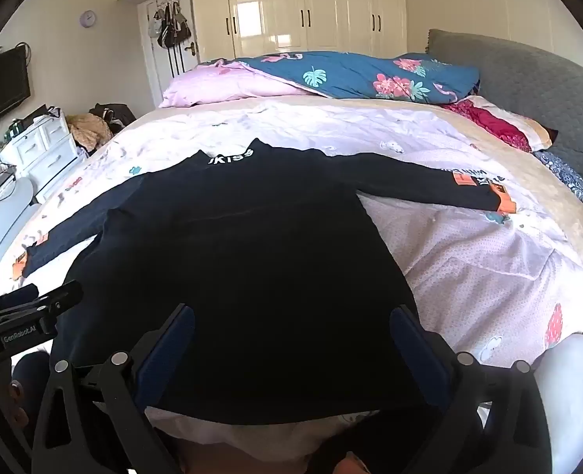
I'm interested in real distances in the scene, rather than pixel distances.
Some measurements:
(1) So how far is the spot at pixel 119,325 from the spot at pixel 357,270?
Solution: 25.3cm
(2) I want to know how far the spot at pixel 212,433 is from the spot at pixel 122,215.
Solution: 35.0cm
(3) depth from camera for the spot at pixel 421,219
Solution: 28.5cm
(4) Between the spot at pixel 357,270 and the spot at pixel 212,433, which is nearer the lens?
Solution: the spot at pixel 212,433
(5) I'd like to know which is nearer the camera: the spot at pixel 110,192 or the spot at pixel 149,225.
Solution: the spot at pixel 149,225
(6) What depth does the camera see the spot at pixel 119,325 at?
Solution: 19.4cm
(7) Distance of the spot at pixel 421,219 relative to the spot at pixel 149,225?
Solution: 38.4cm
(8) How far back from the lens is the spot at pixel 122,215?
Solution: 33.1cm
